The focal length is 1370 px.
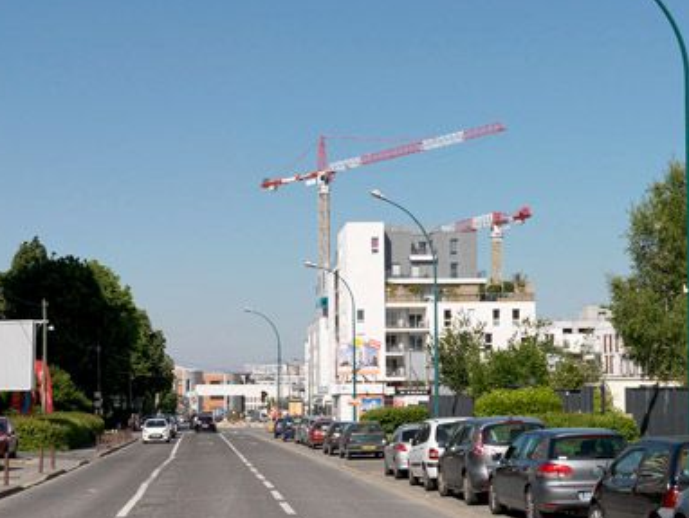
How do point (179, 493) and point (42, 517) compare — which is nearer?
point (42, 517)

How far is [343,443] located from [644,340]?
13.2 meters

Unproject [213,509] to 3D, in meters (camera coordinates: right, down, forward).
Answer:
(-2.31, 4.44, 23.90)

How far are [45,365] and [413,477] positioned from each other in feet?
148

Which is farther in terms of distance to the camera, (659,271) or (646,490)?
(659,271)

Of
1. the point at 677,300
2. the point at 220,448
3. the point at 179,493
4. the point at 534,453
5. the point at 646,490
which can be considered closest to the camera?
the point at 646,490

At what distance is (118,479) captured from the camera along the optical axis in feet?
120

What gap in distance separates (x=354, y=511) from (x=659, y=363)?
88.0 ft

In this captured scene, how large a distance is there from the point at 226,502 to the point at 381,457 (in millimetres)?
31058

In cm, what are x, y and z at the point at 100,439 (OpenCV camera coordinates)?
(-1324, 978, 7301)

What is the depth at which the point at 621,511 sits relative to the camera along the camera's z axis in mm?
16784

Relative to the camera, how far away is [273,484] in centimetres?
3330

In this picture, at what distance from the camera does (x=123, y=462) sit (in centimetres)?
5008

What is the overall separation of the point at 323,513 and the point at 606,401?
23930 mm

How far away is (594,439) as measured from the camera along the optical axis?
2022 centimetres

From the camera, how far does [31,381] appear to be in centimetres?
5244

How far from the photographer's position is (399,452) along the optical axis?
121 ft

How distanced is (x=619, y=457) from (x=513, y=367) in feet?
164

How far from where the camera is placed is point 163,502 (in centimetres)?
2605

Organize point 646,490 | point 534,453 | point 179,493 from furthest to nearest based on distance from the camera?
point 179,493, point 534,453, point 646,490

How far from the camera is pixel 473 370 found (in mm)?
70498

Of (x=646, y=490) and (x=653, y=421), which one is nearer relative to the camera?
(x=646, y=490)

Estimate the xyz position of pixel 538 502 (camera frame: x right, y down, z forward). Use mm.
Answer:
(2828, 3562, 20058)
